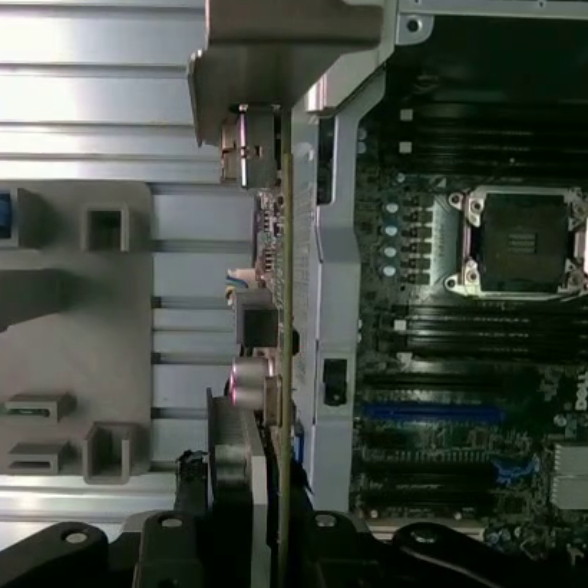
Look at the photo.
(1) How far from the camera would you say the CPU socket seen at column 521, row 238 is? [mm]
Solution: 374
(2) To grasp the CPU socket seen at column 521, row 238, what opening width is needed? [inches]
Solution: 3.2
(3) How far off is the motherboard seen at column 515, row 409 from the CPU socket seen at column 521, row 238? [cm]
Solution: 11.6
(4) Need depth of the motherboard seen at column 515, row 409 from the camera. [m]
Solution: 0.385
